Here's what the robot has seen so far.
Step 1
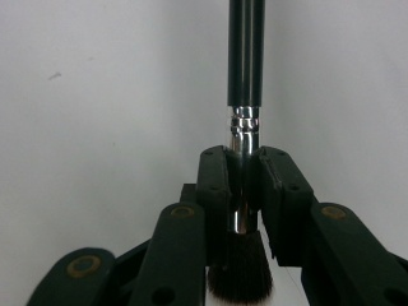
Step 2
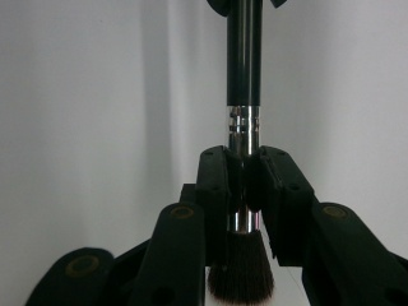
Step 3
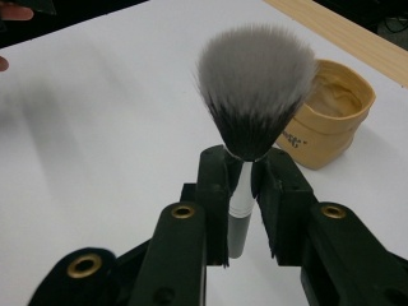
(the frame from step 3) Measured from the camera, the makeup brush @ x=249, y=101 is 7.0 centimetres away.
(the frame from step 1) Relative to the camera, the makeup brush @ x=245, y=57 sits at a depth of 7.7 centimetres.
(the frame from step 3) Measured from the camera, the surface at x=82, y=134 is 32.3 centimetres away.
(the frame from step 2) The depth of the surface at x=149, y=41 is 14.2 centimetres.
